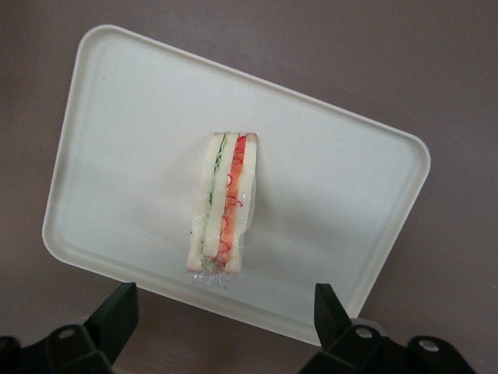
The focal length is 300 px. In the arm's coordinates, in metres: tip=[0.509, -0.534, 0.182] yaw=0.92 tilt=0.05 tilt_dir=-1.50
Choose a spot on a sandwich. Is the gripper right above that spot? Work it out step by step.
Sandwich: pixel (223, 207)
Spot straight below the gripper: (241, 224)
Gap right in the image ~ -0.016 m
Gap up in the image ~ 0.014 m
Image right, in the arm's axes = (cos(yaw), sin(yaw)) = (cos(0.92), sin(0.92)) = (0.606, 0.796)
Image up, in the arm's axes = (-sin(yaw), cos(yaw)) = (-0.796, 0.606)
Move = gap right * image right + gap up * image up = -0.016 * (0.606, 0.796) + 0.014 * (-0.796, 0.606) = (-0.021, -0.004) m
Goal = tip + move = (0.509, -0.534) + (-0.021, -0.004) = (0.488, -0.538) m
Distance to move = sqrt((-0.021)**2 + (-0.004)**2) = 0.021 m
Lined up (within 0.02 m)? 0.021 >= 0.02, so no
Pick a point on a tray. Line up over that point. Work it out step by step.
Tray: pixel (327, 195)
Spot straight below the gripper: (241, 224)
Gap right in the image ~ 0.090 m
Gap up in the image ~ 0.013 m
Image right, in the arm's axes = (cos(yaw), sin(yaw)) = (cos(0.92), sin(0.92)) = (0.606, 0.796)
Image up, in the arm's axes = (-sin(yaw), cos(yaw)) = (-0.796, 0.606)
Move = gap right * image right + gap up * image up = 0.090 * (0.606, 0.796) + 0.013 * (-0.796, 0.606) = (0.044, 0.080) m
Goal = tip + move = (0.509, -0.534) + (0.044, 0.080) = (0.553, -0.454) m
Distance to move = sqrt(0.044**2 + 0.080**2) = 0.091 m
Already lined up (within 0.02 m)? 0.091 >= 0.02, so no
